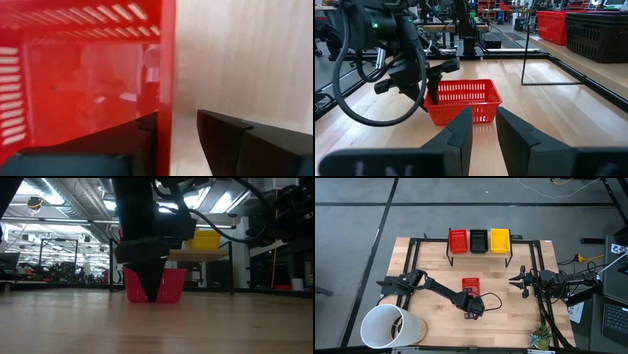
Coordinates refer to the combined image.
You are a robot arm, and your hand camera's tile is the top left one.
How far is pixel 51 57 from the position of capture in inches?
5.59

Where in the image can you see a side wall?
(166, 71)

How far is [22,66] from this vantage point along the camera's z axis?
0.489 ft

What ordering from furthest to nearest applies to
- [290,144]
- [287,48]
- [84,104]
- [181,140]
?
[84,104] → [181,140] → [287,48] → [290,144]

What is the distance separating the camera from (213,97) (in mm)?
106

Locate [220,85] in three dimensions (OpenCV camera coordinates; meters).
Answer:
(0.038, -0.001, 0.104)

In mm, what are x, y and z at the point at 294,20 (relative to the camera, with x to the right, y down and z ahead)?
(71, -35, 87)

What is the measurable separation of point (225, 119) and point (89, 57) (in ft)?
0.343

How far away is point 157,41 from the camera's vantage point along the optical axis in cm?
11.2

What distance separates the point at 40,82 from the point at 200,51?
131 mm

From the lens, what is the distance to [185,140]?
116mm

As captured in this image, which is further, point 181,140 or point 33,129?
point 33,129

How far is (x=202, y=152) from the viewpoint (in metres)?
0.113

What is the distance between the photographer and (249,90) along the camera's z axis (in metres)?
0.099

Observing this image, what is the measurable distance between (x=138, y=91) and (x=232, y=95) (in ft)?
0.200

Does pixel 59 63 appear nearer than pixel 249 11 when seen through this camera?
No

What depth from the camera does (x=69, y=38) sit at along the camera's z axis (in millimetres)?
131

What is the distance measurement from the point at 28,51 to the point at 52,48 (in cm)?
2.3
